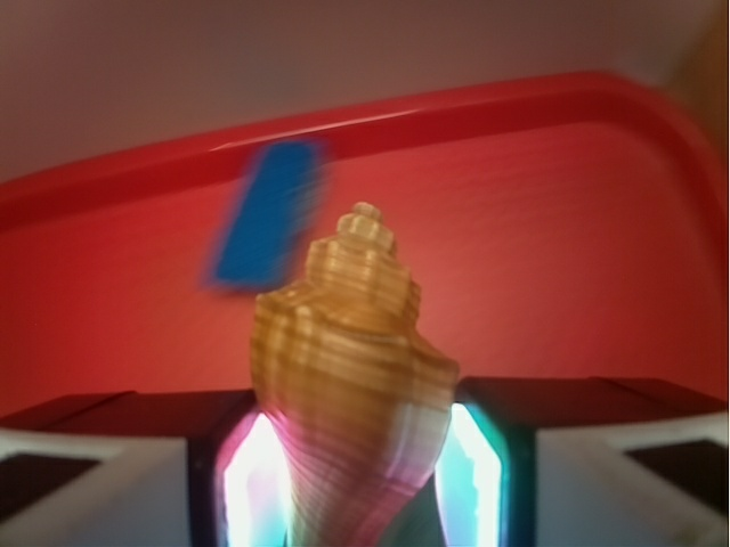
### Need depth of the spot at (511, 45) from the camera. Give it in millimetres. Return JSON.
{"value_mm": 155}

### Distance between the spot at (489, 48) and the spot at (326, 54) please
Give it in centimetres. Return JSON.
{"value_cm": 7.0}

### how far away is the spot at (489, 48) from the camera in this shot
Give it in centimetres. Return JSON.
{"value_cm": 15.5}

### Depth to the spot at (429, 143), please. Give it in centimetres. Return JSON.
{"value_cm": 18.6}

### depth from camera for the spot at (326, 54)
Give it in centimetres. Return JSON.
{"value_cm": 15.4}

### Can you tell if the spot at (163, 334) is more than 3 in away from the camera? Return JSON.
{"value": true}

